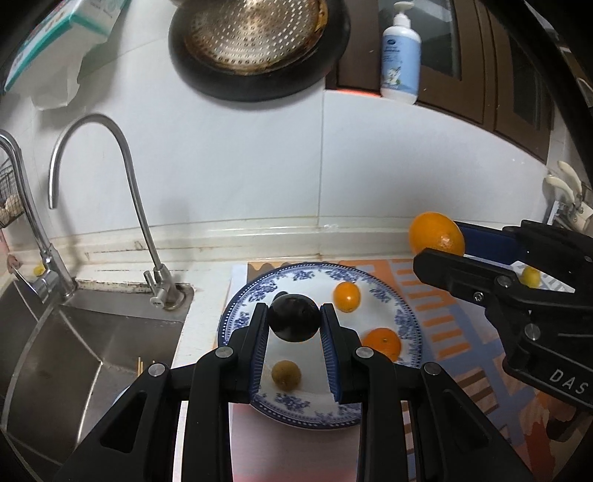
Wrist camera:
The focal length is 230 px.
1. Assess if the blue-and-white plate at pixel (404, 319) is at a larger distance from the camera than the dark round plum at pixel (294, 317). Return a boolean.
True
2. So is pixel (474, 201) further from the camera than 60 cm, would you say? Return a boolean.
False
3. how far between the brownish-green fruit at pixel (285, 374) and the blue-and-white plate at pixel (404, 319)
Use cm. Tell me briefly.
15.0 cm
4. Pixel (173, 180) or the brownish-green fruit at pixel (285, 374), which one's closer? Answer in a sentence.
The brownish-green fruit at pixel (285, 374) is in front.
